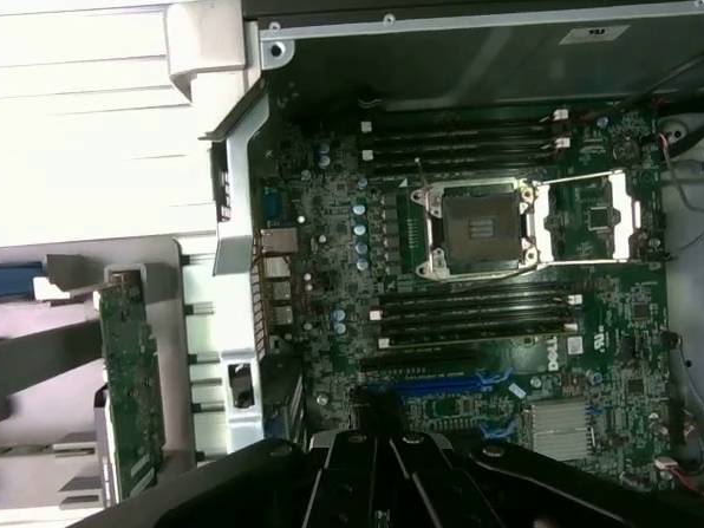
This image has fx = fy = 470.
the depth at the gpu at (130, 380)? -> 308 mm.
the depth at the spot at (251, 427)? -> 203 mm.
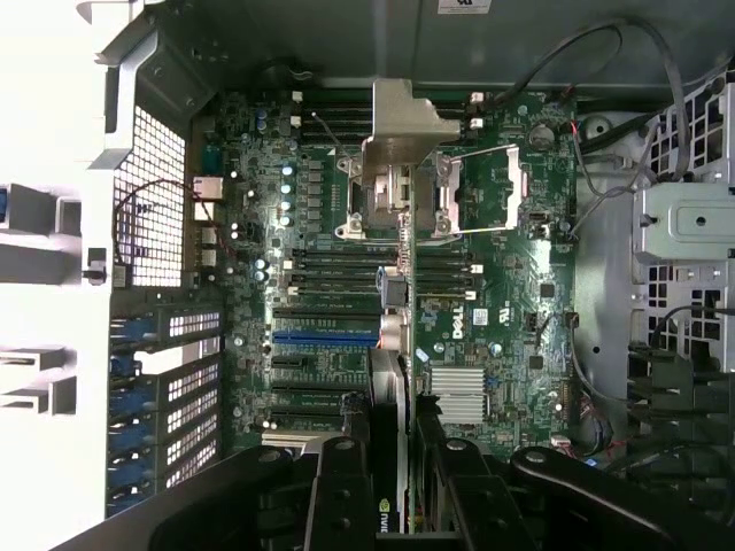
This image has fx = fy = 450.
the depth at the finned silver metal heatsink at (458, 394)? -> 362 mm.
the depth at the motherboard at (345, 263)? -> 372 mm.
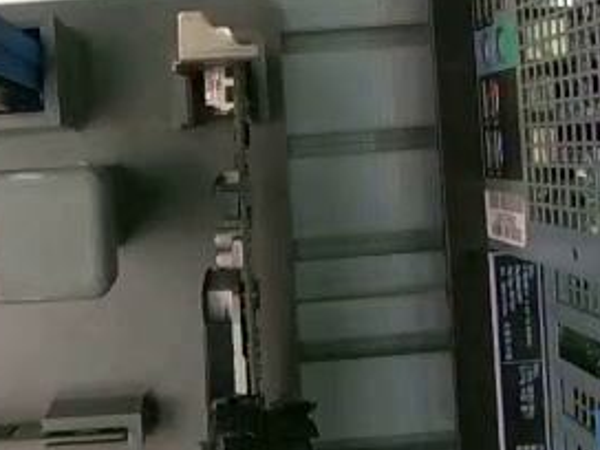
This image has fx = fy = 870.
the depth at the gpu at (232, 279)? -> 264 mm.
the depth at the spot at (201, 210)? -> 328 mm.
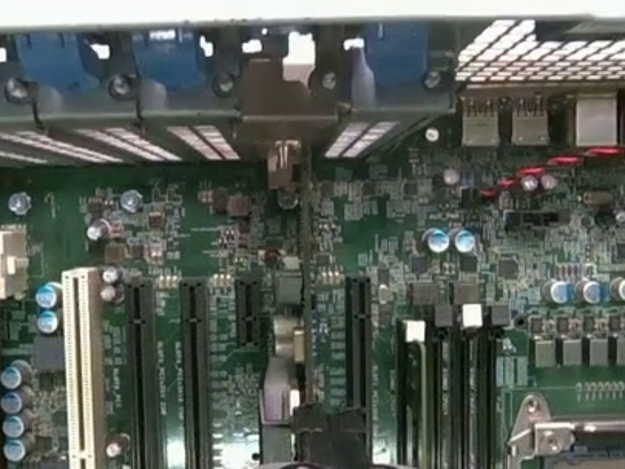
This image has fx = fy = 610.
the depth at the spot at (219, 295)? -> 229 mm.
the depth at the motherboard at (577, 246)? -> 235 mm.
